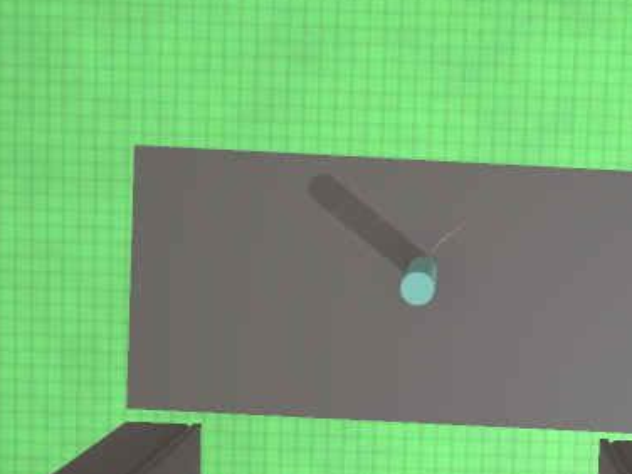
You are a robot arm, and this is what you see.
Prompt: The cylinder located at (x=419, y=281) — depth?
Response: 38.2 cm

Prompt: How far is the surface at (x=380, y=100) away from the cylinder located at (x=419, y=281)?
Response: 15.4 cm

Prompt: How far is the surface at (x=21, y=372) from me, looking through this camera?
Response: 53.8 cm

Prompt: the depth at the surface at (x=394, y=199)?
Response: 45.9 cm

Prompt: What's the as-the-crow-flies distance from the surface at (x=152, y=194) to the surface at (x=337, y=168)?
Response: 14.5 cm

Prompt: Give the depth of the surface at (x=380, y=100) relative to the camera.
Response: 45.4 cm

